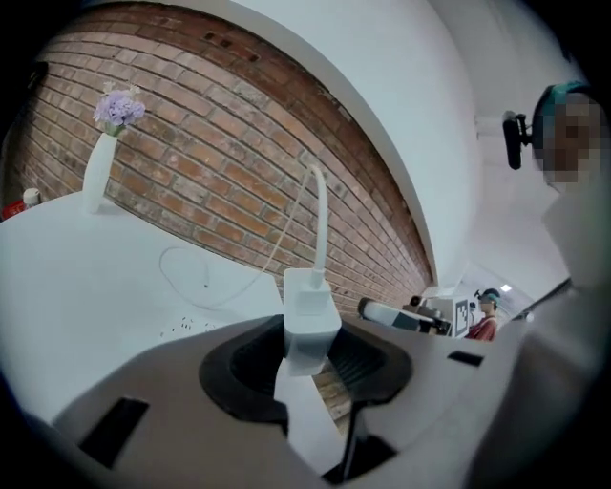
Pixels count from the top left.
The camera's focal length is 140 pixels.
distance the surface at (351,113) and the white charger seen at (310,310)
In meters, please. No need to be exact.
Around 0.61 m, point to point.

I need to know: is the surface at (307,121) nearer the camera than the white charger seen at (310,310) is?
No

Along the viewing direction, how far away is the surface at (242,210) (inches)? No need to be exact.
Depth: 18 in.

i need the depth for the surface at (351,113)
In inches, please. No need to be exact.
That's 15 in.

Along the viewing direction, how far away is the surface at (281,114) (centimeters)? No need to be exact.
Maybe 37 cm.

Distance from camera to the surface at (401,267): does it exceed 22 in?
Yes

